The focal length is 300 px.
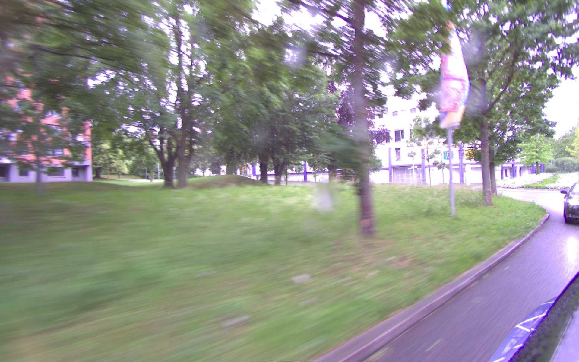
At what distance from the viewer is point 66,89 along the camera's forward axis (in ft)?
22.2

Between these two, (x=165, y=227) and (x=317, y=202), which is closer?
(x=165, y=227)

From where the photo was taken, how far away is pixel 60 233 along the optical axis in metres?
5.78

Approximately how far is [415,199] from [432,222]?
1804 millimetres

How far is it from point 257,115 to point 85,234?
48.5 feet

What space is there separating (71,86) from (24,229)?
2978mm

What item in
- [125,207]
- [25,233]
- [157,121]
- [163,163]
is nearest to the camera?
[25,233]

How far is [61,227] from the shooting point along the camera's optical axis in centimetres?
624

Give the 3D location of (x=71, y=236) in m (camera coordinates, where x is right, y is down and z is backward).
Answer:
(-4.13, 1.09, -5.76)

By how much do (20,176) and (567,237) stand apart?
165 ft

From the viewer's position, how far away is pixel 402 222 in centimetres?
815

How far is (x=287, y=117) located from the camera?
23028 mm

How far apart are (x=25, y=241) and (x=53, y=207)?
3155 mm

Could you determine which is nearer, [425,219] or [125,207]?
[125,207]

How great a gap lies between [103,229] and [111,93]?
2703 mm

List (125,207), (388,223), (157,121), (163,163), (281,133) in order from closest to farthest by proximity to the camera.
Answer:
(125,207)
(388,223)
(157,121)
(163,163)
(281,133)

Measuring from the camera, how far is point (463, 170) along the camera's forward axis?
5859cm

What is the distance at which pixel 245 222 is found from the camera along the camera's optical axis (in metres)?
7.37

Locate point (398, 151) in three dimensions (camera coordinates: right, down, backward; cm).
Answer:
(2576, -569, -6833)

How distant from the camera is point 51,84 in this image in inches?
263

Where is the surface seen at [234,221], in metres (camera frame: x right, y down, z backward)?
(-1.25, 1.03, -7.30)

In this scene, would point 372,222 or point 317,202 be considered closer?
point 372,222

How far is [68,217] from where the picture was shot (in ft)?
22.1
